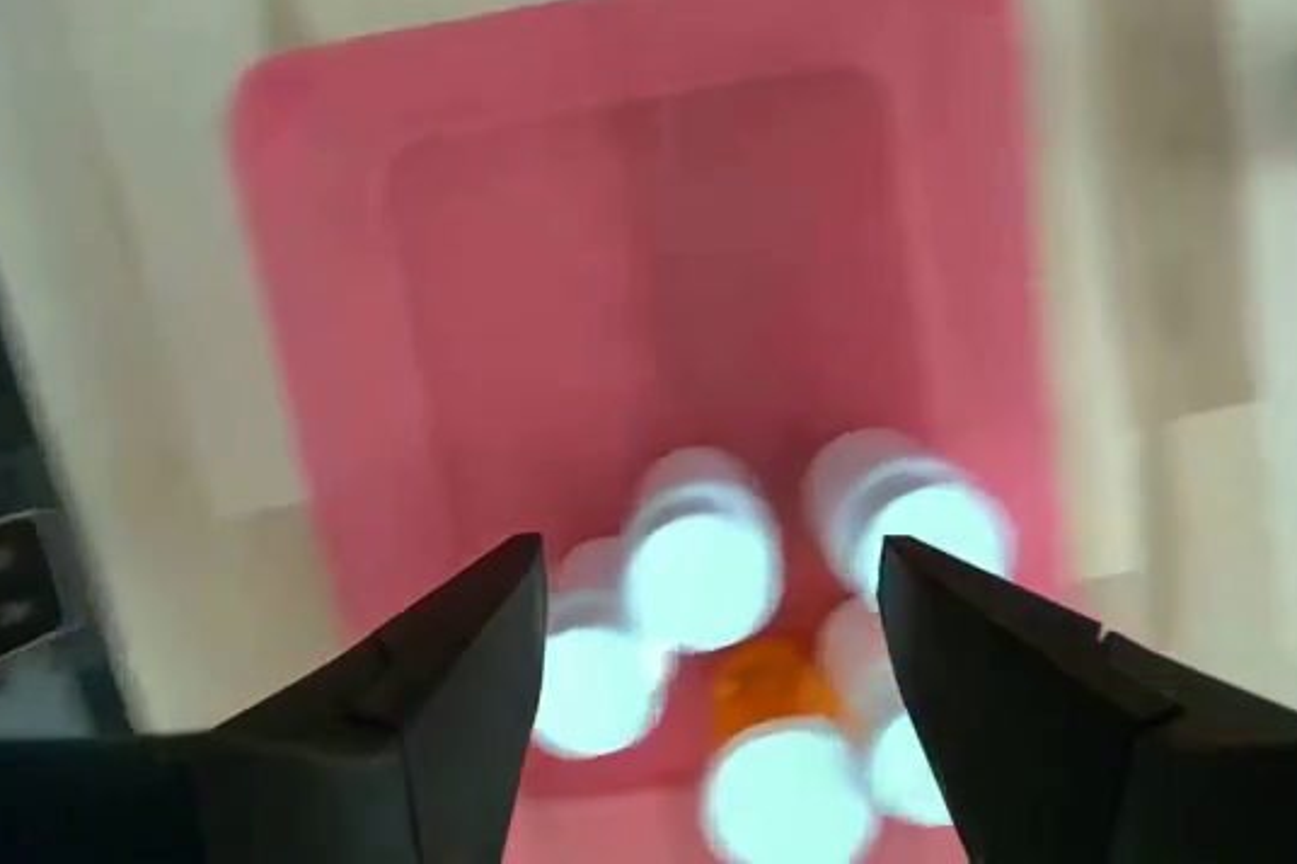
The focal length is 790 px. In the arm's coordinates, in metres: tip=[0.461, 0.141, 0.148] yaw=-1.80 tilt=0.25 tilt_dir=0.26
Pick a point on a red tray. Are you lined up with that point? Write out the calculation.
Red tray: at (640, 214)
Going straight down, the gripper lands at: (735, 421)
Gap right in the picture ~ -0.032 m
Gap up in the picture ~ 0.066 m
Picture right, in the arm's axes = (cos(yaw), sin(yaw)) = (cos(-1.80), sin(-1.80)) = (-0.227, -0.974)
Picture up, in the arm's axes = (-sin(yaw), cos(yaw)) = (0.974, -0.227)
Move = gap right * picture right + gap up * picture up = -0.032 * (-0.227, -0.974) + 0.066 * (0.974, -0.227) = (0.072, 0.016) m
New position = tip + move = (0.461, 0.141) + (0.072, 0.016) = (0.533, 0.157) m
Distance to move = sqrt(0.072**2 + 0.016**2) = 0.074 m
Lined up (within 0.02 m)? 0.074 >= 0.02, so no
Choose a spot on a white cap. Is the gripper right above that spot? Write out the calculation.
White cap: at (785, 802)
Going straight down, the gripper lands at: (735, 421)
Gap right in the picture ~ 0.015 m
Gap up in the picture ~ -0.091 m
Picture right, in the arm's axes = (cos(yaw), sin(yaw)) = (cos(-1.80), sin(-1.80)) = (-0.227, -0.974)
Picture up, in the arm's axes = (-sin(yaw), cos(yaw)) = (0.974, -0.227)
Move = gap right * picture right + gap up * picture up = 0.015 * (-0.227, -0.974) + (-0.091) * (0.974, -0.227) = (-0.092, 0.006) m
New position = tip + move = (0.461, 0.141) + (-0.092, 0.006) = (0.369, 0.147) m
Distance to move = sqrt((-0.092)**2 + 0.006**2) = 0.092 m
Lined up (within 0.02 m)? 0.092 >= 0.02, so no
